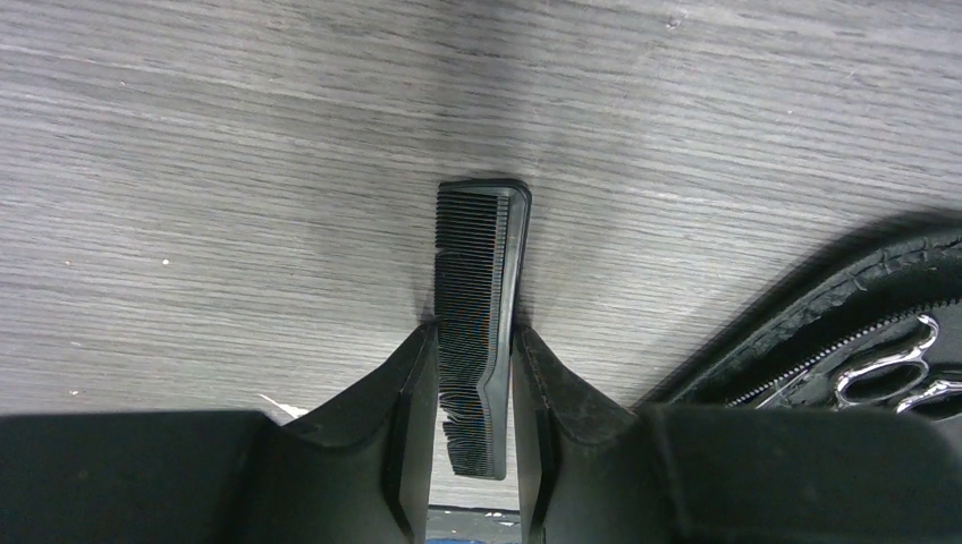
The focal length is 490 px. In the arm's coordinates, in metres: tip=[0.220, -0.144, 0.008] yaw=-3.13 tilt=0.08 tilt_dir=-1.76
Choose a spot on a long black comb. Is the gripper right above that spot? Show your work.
Long black comb: pixel (486, 204)
Where the gripper would land: (470, 333)
Gap right in the picture ≈ 0.005 m
Gap up in the picture ≈ 0.052 m
Picture right, in the arm's axes = (cos(yaw), sin(yaw)) = (cos(-3.13), sin(-3.13)) = (-1.000, -0.012)
Picture up, in the arm's axes = (-sin(yaw), cos(yaw)) = (0.012, -1.000)
Move = gap right · picture right + gap up · picture up = 0.005 · (-1.000, -0.012) + 0.052 · (0.012, -1.000) = (-0.004, -0.052) m
Target = tip + move = (0.220, -0.144) + (-0.004, -0.052) = (0.216, -0.196) m
Distance to move = √((-0.004)² + (-0.052)²) = 0.052 m
Lined up (within 0.02 m)? 0.052 ≥ 0.02, so no
